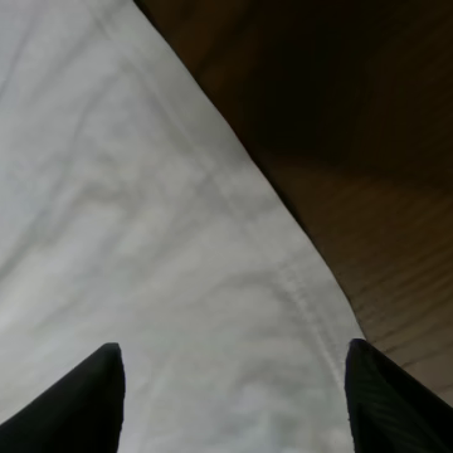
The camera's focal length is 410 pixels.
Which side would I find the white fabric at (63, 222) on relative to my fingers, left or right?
I'm going with left.
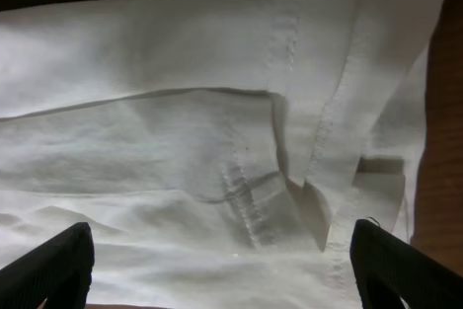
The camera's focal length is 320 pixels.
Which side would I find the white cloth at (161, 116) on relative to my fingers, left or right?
I'm going with left.
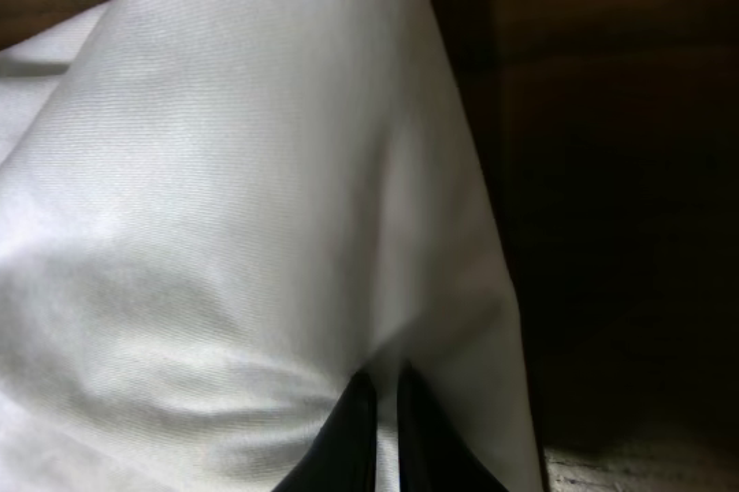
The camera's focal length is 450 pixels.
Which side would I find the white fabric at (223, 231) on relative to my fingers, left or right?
I'm going with left.
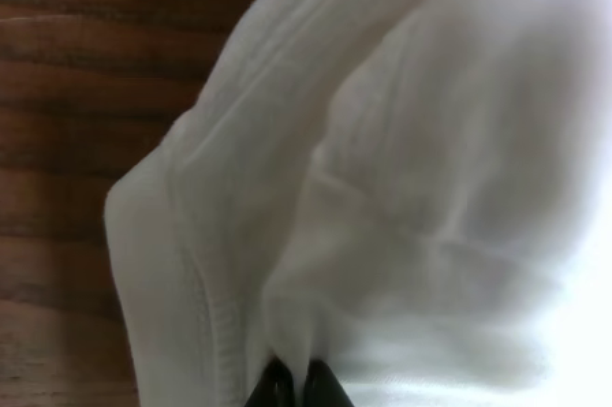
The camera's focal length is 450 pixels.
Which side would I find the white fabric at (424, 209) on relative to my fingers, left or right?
I'm going with right.
